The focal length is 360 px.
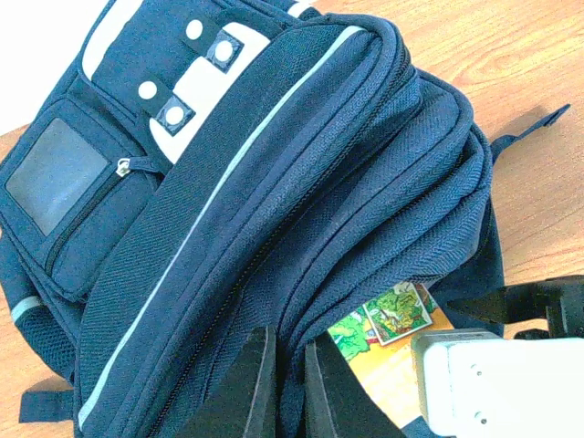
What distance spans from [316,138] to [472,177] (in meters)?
0.04

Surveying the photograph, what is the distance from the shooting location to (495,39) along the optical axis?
0.40 meters

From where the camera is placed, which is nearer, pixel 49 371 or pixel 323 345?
pixel 323 345

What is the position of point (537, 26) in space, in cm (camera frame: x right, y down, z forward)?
(28.5, -22.3, 40.5)

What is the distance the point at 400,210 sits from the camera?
9.6 centimetres

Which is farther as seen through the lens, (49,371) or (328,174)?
(49,371)

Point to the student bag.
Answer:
(274,182)

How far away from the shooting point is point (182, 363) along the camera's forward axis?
11.7 centimetres

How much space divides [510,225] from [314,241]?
1.019 ft

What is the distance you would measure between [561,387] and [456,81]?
337 millimetres

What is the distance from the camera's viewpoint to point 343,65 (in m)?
0.11

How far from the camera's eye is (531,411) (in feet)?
0.48

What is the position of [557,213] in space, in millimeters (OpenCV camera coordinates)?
(254, -7, 332)

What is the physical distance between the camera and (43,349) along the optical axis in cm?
31.0

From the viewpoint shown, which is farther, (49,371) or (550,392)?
(49,371)

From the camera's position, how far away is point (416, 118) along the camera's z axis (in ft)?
0.34

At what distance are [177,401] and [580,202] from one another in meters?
0.39

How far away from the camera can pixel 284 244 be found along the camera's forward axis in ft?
0.36
